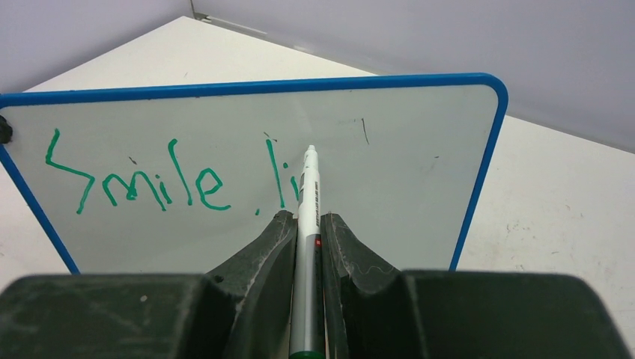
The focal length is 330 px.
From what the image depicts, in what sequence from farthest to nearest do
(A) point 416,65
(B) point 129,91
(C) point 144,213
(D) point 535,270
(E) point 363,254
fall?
1. (A) point 416,65
2. (D) point 535,270
3. (C) point 144,213
4. (B) point 129,91
5. (E) point 363,254

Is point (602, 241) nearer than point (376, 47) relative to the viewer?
Yes

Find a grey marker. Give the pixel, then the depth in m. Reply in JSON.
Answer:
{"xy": [308, 224], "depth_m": 0.128}

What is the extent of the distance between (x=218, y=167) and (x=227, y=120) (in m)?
0.032

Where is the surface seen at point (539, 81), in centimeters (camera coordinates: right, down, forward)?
(36.3, -15.7, 51.9)

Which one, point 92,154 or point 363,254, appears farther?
point 92,154

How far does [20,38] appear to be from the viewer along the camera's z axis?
0.524m

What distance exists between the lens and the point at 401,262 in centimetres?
26.0

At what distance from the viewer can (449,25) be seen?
0.528 metres

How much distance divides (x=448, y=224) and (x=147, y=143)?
0.212 meters

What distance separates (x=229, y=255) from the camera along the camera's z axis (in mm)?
251

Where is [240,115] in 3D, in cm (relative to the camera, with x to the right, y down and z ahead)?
(-4.3, -3.7, 18.9)

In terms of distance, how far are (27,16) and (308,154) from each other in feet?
2.049

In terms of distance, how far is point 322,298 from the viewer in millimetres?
99

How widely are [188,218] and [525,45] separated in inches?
21.40

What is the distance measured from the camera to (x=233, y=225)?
0.234 m

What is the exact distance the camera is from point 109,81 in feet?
1.881

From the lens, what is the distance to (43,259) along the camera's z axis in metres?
0.343
